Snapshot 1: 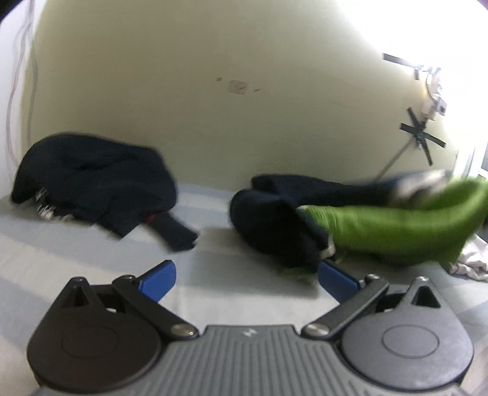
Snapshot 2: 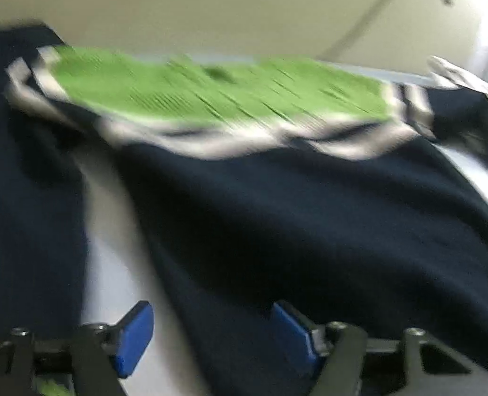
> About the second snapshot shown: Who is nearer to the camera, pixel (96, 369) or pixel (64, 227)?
pixel (96, 369)
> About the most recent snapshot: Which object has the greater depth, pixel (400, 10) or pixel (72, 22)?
pixel (400, 10)
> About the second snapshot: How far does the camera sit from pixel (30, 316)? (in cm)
16.3 cm
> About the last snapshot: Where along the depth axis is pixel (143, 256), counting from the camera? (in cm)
21.4 cm
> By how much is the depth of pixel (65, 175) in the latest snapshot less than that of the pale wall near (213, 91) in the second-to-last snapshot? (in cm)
9.4 cm
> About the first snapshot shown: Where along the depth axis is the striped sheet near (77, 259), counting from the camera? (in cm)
16.4 cm
